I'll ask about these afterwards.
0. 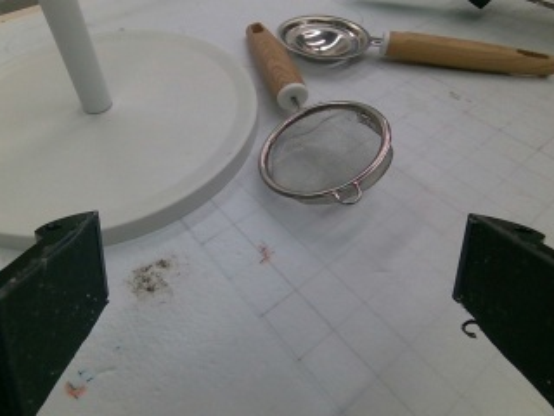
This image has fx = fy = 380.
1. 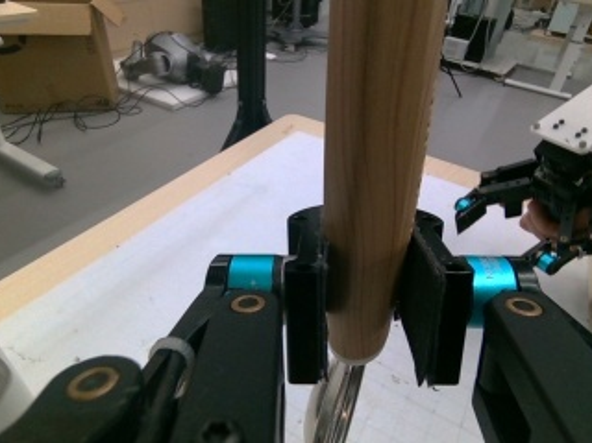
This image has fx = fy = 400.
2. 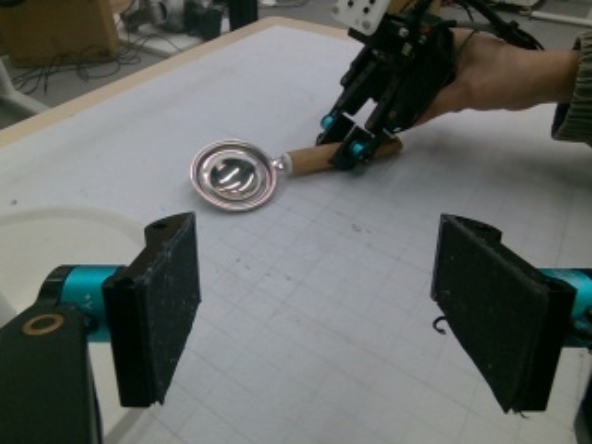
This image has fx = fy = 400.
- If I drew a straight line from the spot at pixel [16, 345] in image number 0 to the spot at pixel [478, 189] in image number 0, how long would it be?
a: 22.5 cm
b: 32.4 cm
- a
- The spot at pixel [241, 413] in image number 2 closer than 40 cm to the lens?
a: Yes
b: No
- a
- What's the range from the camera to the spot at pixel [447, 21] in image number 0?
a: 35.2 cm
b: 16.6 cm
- a
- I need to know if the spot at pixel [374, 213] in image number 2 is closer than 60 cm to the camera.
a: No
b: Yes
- b
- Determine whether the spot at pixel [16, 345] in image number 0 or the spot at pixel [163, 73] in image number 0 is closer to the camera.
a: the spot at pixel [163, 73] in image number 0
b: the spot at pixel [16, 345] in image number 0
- b
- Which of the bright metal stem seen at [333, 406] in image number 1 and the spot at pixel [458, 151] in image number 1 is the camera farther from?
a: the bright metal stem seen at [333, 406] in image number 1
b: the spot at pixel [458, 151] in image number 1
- b
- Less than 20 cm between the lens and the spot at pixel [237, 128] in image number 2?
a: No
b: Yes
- a
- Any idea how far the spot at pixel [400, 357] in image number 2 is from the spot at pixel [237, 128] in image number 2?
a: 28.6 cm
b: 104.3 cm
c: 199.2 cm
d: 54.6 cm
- a
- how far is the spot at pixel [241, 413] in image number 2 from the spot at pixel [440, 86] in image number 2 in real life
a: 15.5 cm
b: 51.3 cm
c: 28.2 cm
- c
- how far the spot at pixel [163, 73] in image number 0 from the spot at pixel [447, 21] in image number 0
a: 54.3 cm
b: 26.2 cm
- b
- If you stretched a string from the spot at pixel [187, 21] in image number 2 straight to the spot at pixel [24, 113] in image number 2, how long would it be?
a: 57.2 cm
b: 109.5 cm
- b
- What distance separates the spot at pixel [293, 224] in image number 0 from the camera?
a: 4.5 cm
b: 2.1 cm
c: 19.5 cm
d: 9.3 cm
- c
